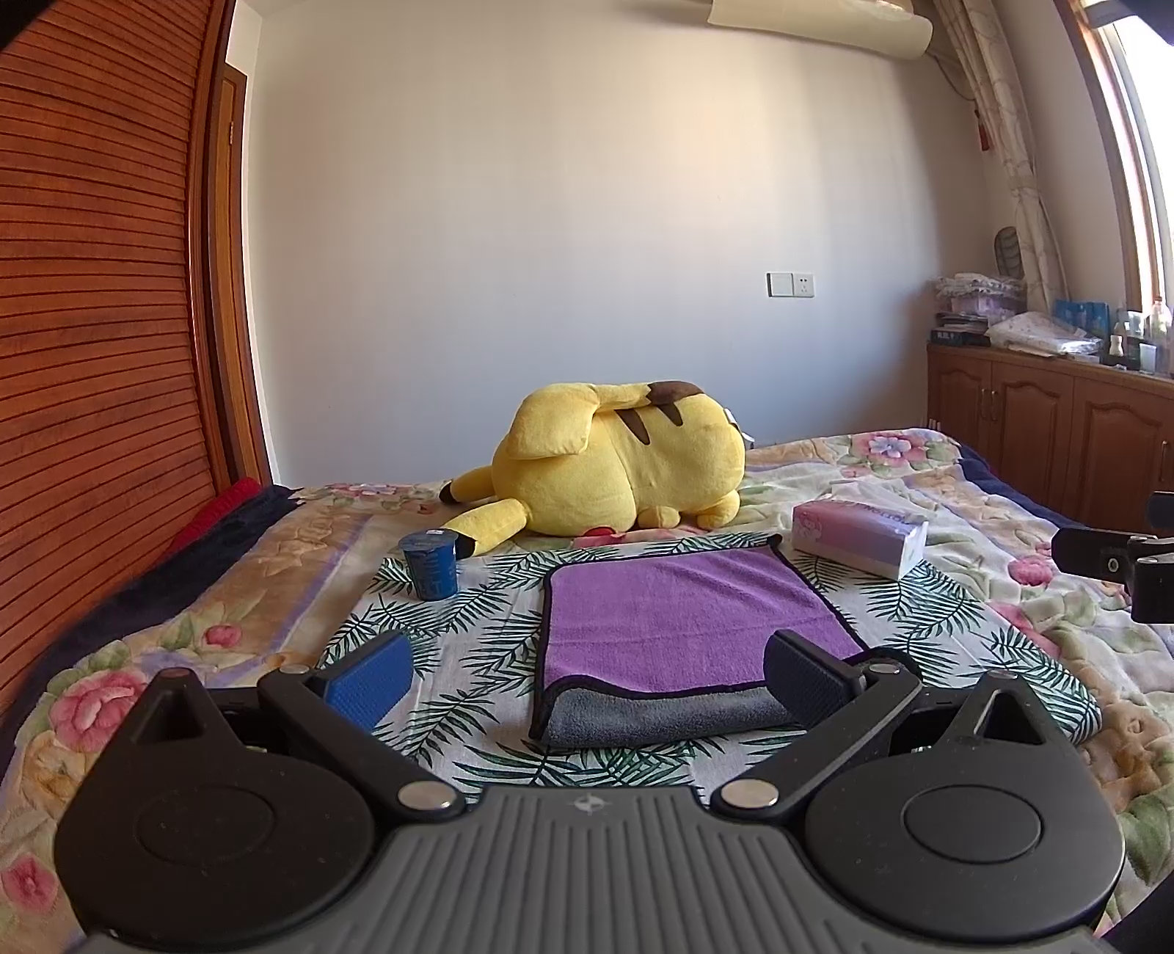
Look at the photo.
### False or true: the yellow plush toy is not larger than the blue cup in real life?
false

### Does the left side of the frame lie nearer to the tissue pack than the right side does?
no

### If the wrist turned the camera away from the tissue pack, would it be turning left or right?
left

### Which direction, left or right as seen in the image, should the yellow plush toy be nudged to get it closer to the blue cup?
left

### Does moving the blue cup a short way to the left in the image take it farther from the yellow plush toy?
yes

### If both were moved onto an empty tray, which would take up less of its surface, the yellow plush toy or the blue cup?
the blue cup

